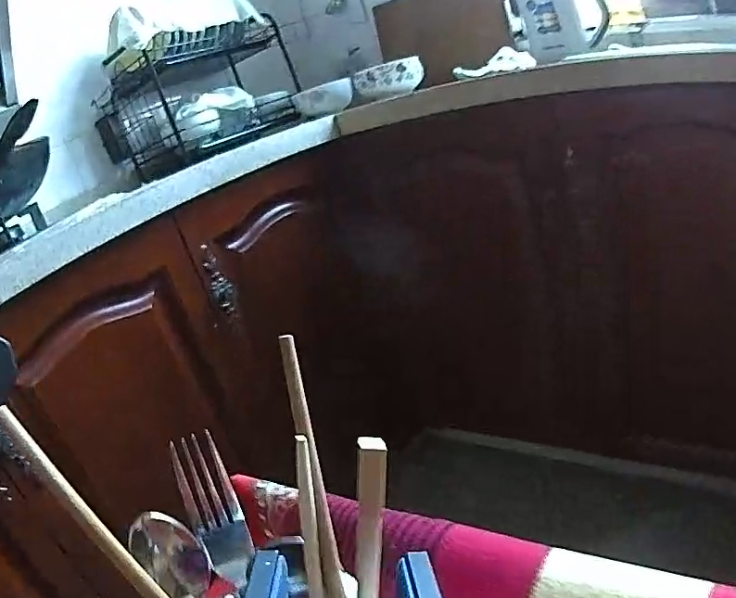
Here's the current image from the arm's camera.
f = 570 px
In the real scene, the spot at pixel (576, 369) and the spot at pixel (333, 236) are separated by 514 mm, point to point.
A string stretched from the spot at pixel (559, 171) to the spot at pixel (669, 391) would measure 420 mm.
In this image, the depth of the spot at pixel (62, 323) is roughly 683 mm.
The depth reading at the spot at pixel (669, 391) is 896 mm.
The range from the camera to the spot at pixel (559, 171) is 859 mm.
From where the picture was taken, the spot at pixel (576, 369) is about 1006 mm away.
